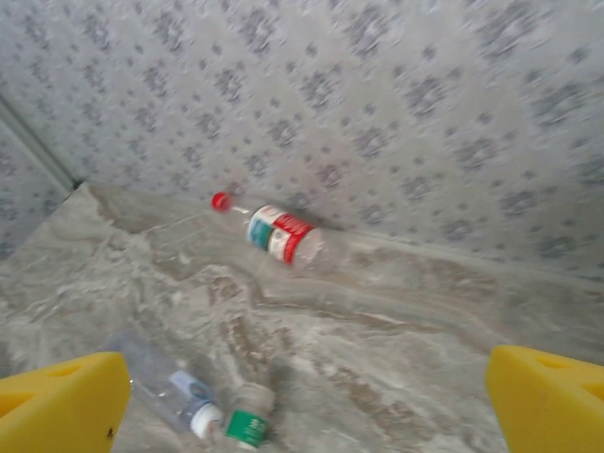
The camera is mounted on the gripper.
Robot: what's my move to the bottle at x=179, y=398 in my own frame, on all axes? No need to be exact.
left by 0.15 m, down by 0.30 m, forward by 0.24 m
